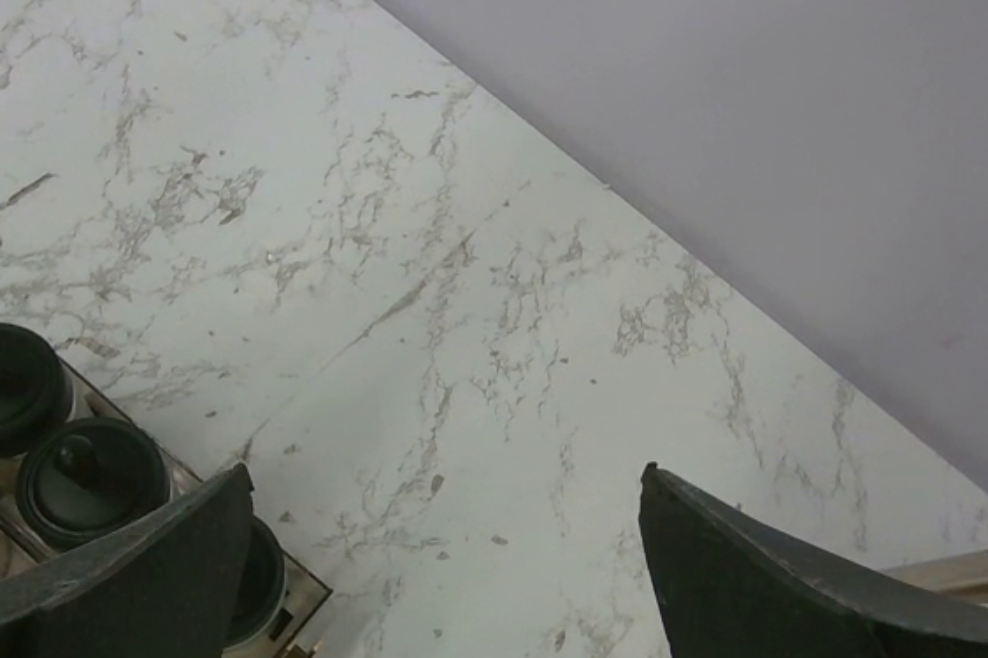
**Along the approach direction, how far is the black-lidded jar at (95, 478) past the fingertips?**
8.8 cm.

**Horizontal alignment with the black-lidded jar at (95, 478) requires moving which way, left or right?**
Left.

